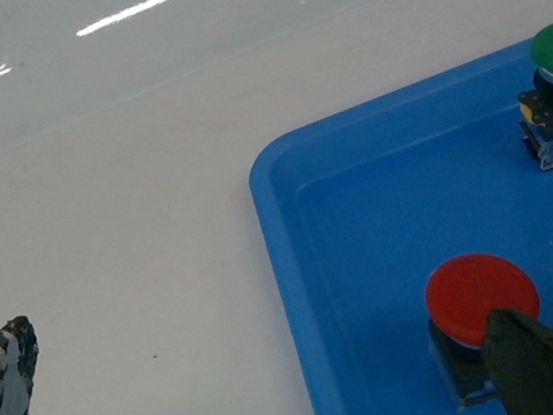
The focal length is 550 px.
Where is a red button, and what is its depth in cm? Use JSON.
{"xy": [472, 285], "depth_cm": 19.9}
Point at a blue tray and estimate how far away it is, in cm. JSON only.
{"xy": [418, 177], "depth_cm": 33.0}
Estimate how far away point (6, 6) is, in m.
0.487
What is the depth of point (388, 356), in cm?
26.8
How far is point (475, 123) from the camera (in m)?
0.339
